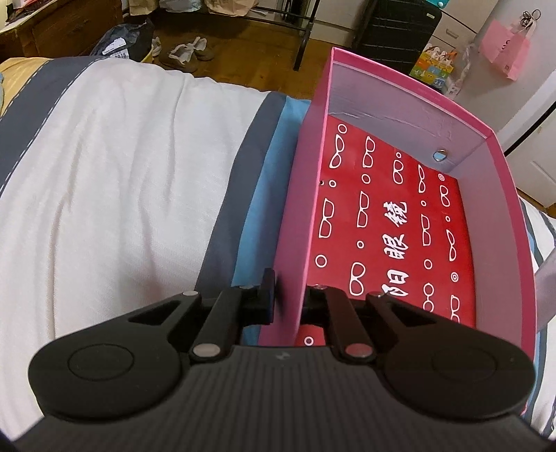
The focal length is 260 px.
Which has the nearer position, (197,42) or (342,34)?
(197,42)

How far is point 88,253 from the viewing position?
0.181 meters

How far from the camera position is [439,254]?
0.716 feet

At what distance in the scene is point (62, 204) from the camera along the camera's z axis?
0.624 ft

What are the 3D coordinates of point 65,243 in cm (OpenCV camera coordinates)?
(-19.9, 2.6, 17.7)

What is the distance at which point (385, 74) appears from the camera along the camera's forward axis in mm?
196

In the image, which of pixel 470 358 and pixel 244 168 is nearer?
pixel 470 358

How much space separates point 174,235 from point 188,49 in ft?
3.419

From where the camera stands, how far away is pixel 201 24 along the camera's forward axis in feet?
3.660

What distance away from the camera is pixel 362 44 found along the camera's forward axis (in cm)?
106.5

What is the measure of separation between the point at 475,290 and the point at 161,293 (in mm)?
297

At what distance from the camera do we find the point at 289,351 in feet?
0.200

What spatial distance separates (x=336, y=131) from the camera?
0.249 meters

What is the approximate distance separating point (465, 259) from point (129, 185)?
347 mm

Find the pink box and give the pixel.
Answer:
[295, 223]

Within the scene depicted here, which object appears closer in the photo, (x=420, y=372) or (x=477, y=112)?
(x=420, y=372)

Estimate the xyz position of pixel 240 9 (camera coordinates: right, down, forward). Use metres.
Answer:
(-0.184, -0.931, 0.892)

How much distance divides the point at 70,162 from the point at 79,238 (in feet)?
0.312
